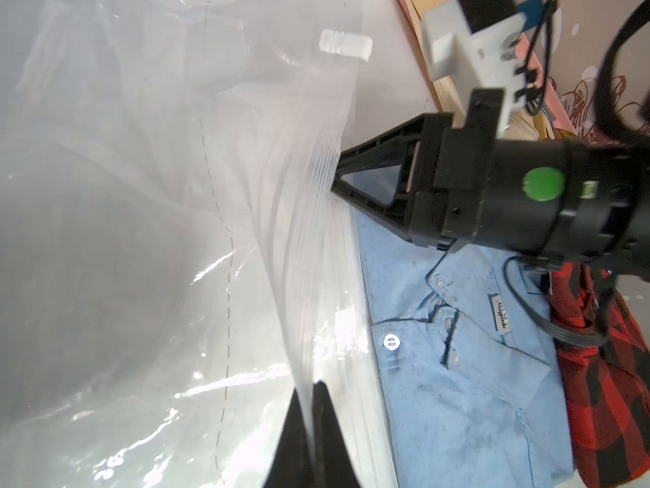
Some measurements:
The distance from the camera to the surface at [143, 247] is 156 millimeters.
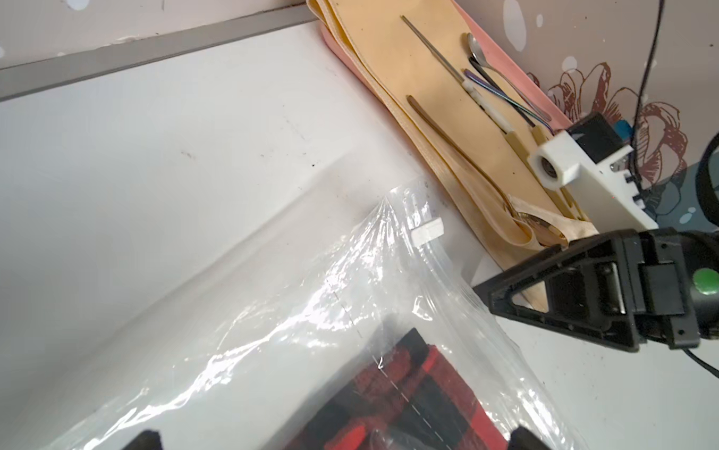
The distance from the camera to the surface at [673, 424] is 373 millimeters.
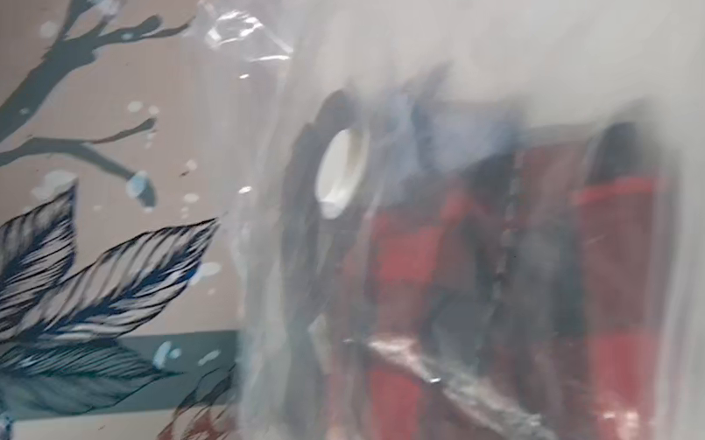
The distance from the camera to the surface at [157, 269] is 773 millimeters.
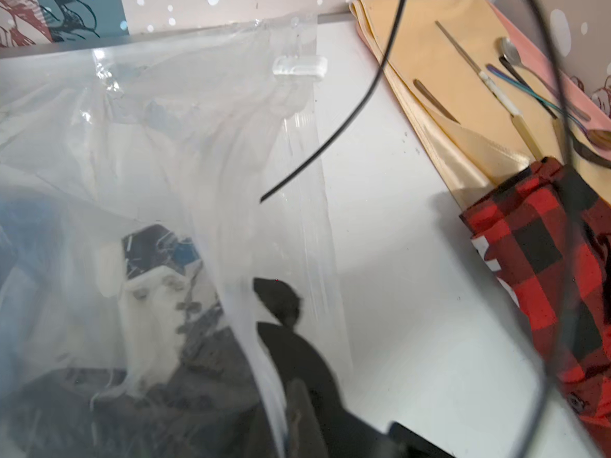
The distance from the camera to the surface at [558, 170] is 392 millimeters.
